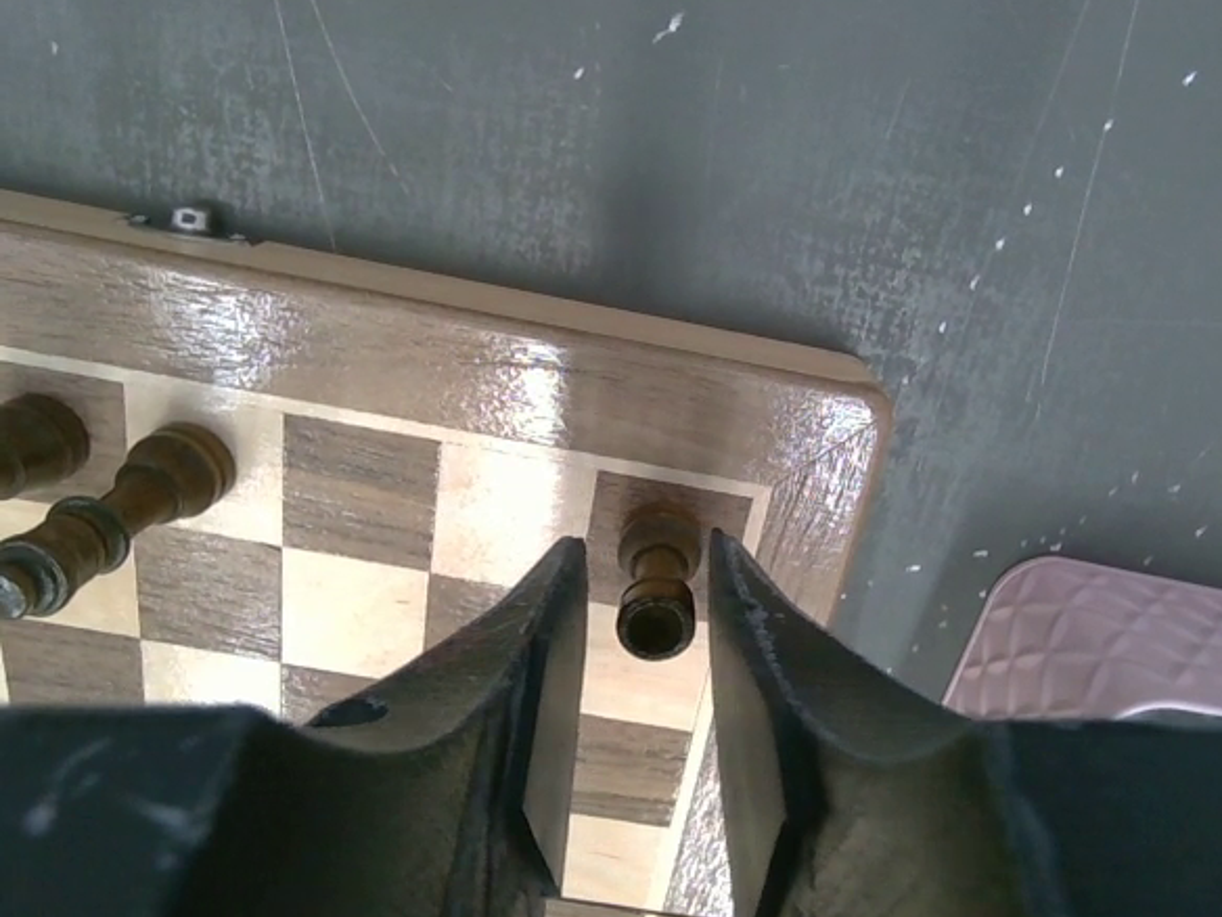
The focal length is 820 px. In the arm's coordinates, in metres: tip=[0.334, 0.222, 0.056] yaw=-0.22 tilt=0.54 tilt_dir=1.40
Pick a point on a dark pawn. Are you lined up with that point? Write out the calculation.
Dark pawn: at (44, 438)
Where the gripper would land: (648, 551)
Offset right in the image ≈ -0.112 m
Offset up in the image ≈ 0.017 m
Image right, in the arm's axes = (cos(yaw), sin(yaw)) = (cos(-0.22), sin(-0.22)) = (0.976, -0.218)
Image up, in the arm's axes = (-sin(yaw), cos(yaw)) = (0.218, 0.976)
Move = offset right × image right + offset up × image up = -0.112 × (0.976, -0.218) + 0.017 × (0.218, 0.976) = (-0.106, 0.041) m
Target = tip + move = (0.334, 0.222) + (-0.106, 0.041) = (0.228, 0.263) m
Distance to move = √((-0.106)² + 0.041²) = 0.114 m
Lined up (within 0.02 m)? 0.114 ≥ 0.02, so no
